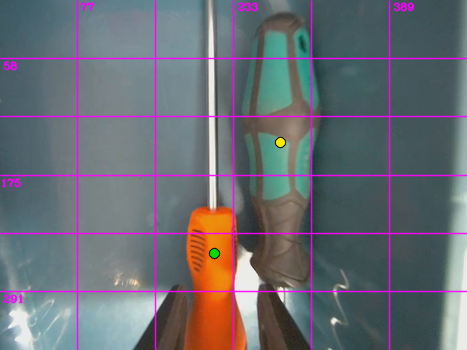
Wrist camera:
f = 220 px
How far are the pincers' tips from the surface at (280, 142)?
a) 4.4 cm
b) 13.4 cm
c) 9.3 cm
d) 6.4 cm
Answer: d)
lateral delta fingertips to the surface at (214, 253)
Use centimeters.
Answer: Right: 0.2 cm.
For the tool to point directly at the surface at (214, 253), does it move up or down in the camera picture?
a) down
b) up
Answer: b)
